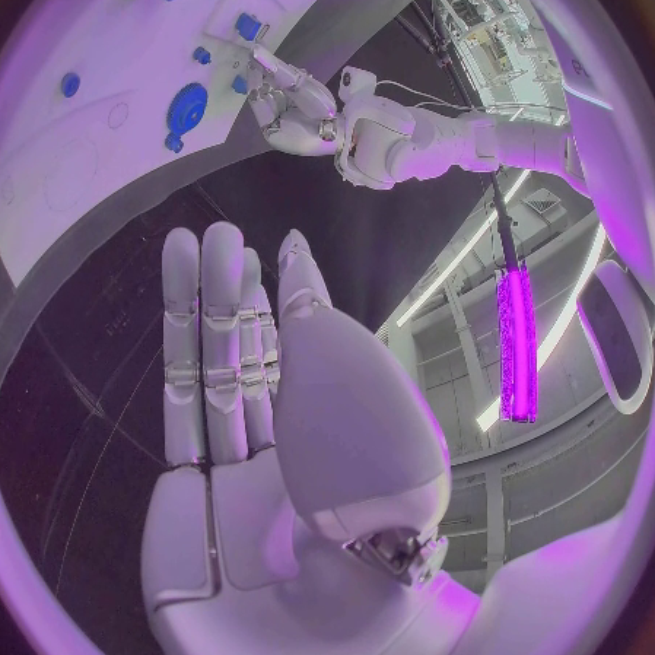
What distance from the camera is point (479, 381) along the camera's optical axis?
1810mm

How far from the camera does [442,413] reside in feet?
7.791

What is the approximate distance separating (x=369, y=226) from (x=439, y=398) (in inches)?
91.32

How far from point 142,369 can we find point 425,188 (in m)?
1.598

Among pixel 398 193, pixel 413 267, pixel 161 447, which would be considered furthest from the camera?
pixel 413 267

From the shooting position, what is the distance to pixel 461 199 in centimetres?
108.4

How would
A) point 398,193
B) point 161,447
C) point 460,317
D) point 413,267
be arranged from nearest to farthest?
1. point 161,447
2. point 398,193
3. point 413,267
4. point 460,317

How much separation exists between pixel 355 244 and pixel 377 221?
175 millimetres

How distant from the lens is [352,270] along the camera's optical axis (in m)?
1.244

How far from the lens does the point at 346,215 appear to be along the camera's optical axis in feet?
3.446

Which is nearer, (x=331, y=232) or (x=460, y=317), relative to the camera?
(x=331, y=232)

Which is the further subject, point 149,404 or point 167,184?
point 149,404

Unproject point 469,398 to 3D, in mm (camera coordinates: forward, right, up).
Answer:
(2231, 1923, -769)

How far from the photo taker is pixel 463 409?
87.44 inches

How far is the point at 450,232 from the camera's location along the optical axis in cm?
119.7

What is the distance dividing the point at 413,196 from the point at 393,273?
0.435 m

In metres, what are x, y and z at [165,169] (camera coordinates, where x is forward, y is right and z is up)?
(0.203, -0.248, 0.199)

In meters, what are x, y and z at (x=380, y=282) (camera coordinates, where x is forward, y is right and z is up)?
(1.325, 0.364, 0.248)

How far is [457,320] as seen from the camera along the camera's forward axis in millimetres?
2317

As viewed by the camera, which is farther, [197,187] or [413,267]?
[413,267]

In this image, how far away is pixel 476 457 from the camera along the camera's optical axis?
4.413 feet

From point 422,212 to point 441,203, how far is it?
160 millimetres

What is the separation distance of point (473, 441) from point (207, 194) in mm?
3147
